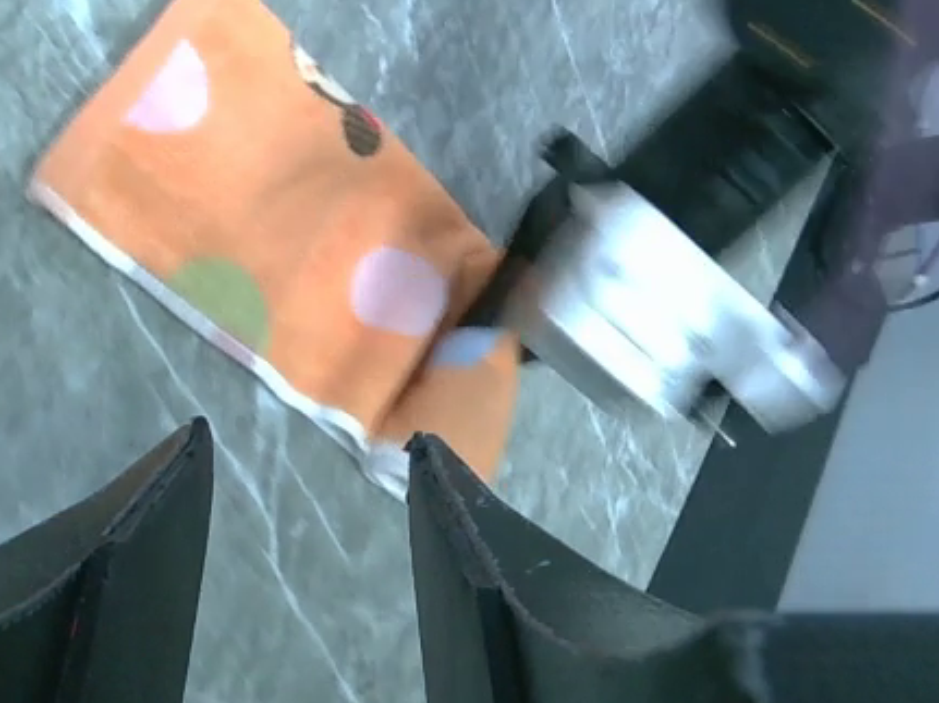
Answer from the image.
Question: how big is the orange terry towel at (218,170) lengthwise
Answer: 8.1 inches

